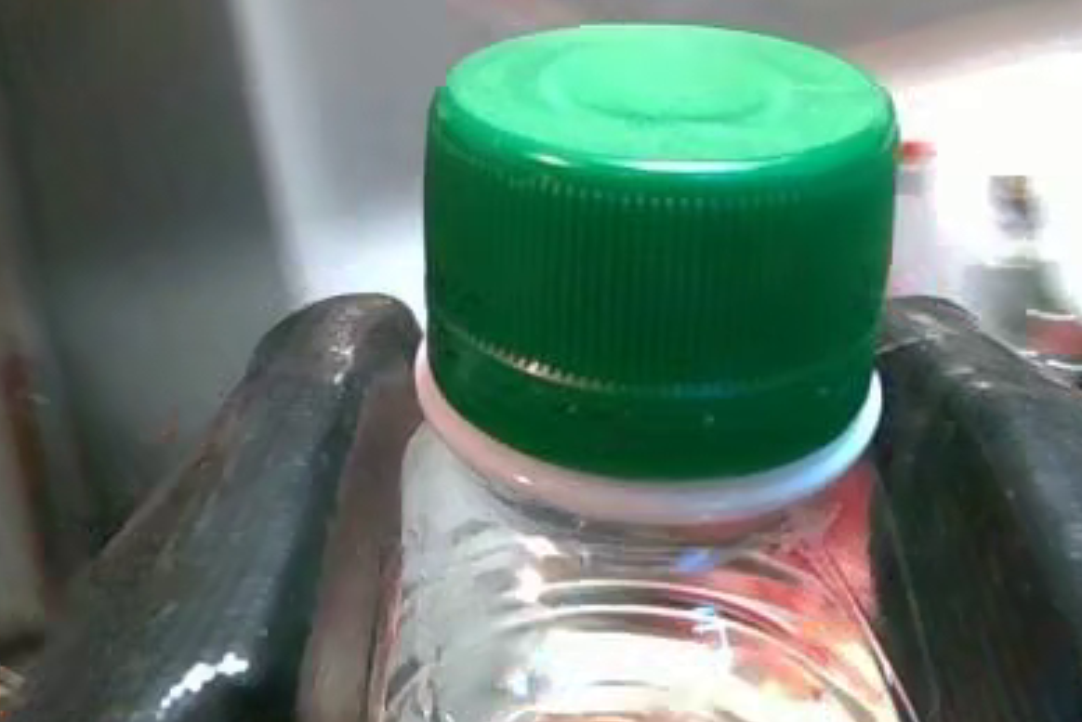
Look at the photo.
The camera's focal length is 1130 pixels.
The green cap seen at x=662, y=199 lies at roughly 2.4 in from the camera.
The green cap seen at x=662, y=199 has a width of 1.2 in.
